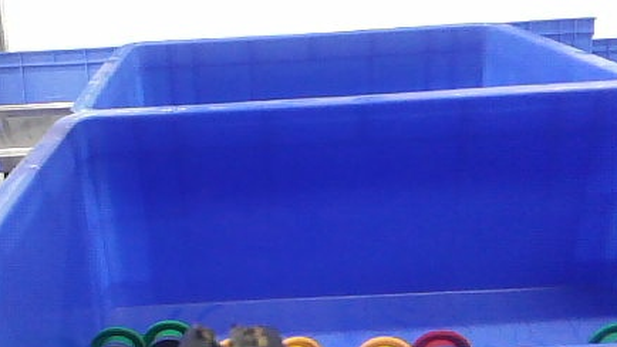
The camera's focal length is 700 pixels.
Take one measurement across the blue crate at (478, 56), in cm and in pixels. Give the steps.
True size ~ 42.5 cm
Opposite edges: (94, 78), (575, 51)
Apparent size = sqrt((575 - 94)**2 + (78 - 51)**2) = 482 px
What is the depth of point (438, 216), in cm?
52.4
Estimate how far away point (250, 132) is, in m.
0.496
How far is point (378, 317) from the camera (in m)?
0.523
